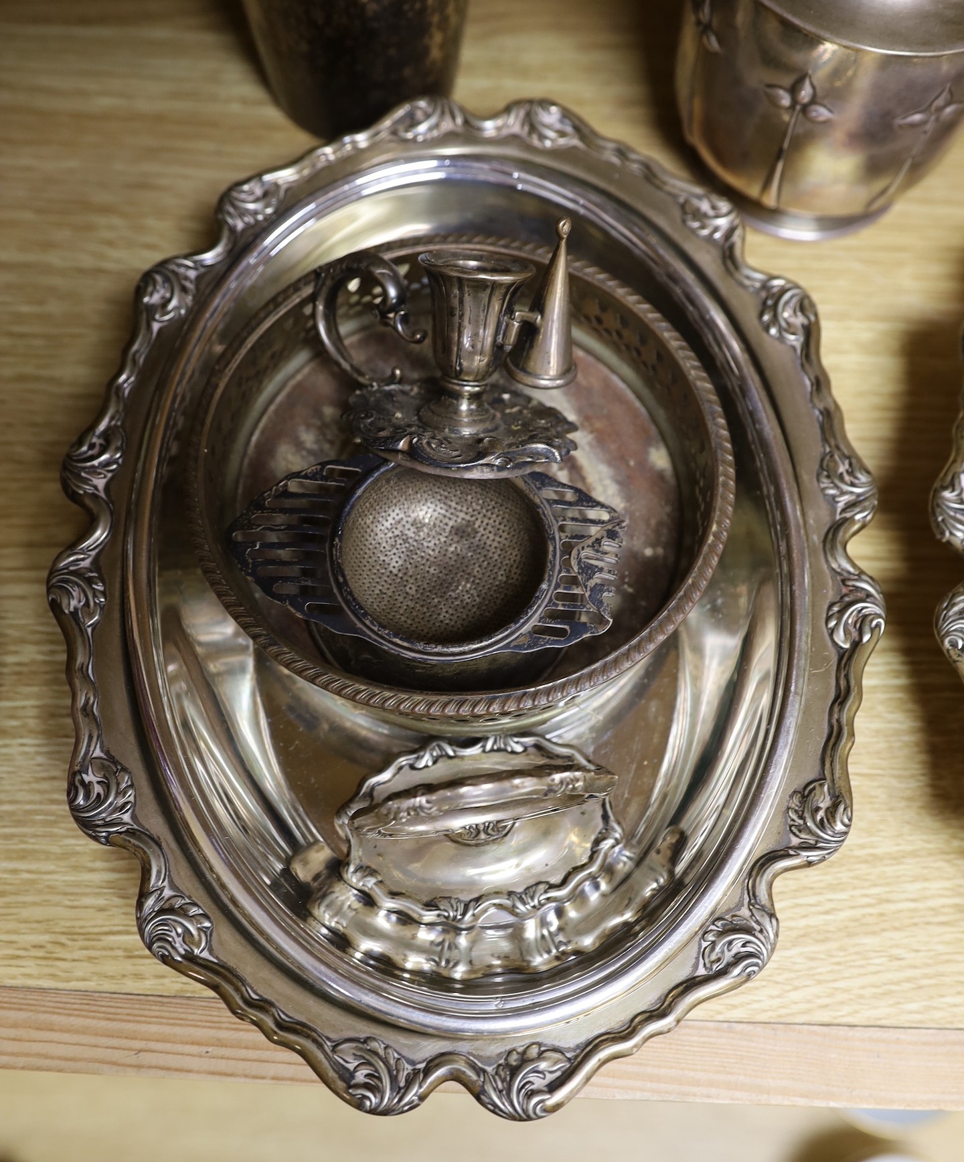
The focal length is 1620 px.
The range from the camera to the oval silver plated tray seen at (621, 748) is 491 millimeters.
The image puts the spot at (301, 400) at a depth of 533 millimeters.
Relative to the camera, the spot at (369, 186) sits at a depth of 557 millimeters.
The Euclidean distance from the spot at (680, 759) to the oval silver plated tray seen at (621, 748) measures 18 millimeters.
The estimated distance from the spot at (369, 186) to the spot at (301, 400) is 83 millimeters.
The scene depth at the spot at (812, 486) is 512 millimeters.
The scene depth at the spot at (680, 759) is 486 millimeters.
